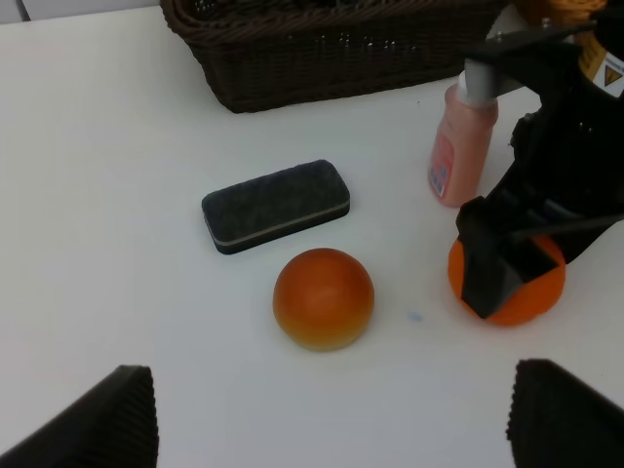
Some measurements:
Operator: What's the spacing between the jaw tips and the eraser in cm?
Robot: The gap from the gripper tips to the eraser is around 33.9 cm.
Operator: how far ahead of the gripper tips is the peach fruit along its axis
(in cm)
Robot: In the pointing direction, the distance still to close between the jaws and the peach fruit is 22.9 cm.
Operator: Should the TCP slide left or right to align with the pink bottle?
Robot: Aligning the TCP with the pink bottle requires a shift to the right.
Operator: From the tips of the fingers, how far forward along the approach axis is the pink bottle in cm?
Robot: Only counting the approach direction, the pink bottle is forward of the fingertip plane by 31.3 cm.
